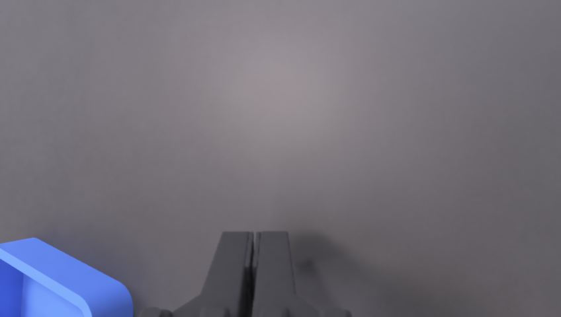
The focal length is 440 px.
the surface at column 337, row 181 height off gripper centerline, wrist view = Up by 2.5 centimeters.
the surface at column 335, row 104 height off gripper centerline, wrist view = Up by 4.8 centimeters.
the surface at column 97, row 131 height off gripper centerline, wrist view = Up by 1.6 centimeters.
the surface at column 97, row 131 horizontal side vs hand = Left.
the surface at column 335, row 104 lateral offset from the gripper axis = Right by 2.6 centimeters.
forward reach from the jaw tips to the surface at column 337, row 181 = 0.8 centimeters.
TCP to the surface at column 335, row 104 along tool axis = 1.7 centimeters.
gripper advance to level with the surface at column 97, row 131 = 7.5 centimeters.
